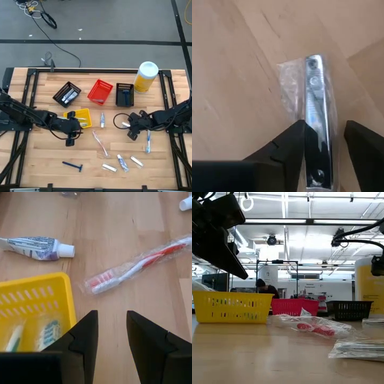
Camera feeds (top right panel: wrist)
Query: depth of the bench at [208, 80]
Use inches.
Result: around 4.5 inches
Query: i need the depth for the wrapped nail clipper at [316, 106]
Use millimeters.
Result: around 87 millimeters
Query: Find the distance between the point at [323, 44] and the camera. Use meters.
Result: around 0.103 meters
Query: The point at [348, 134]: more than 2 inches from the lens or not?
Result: yes
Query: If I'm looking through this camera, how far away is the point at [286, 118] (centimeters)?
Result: around 9.8 centimeters
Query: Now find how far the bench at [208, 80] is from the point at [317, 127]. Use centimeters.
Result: around 7.4 centimeters
